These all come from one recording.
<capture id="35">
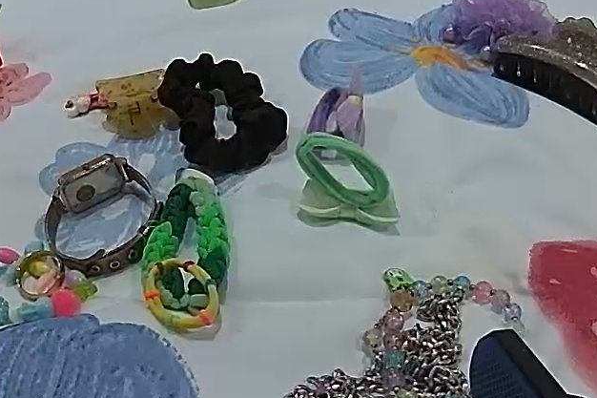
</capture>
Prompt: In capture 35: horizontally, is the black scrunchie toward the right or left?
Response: left

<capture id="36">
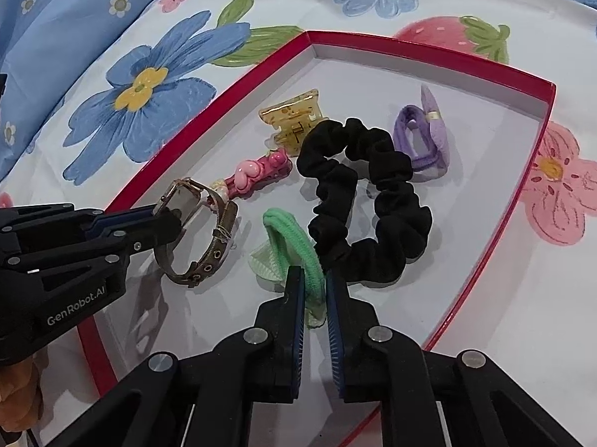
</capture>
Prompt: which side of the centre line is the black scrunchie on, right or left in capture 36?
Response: right

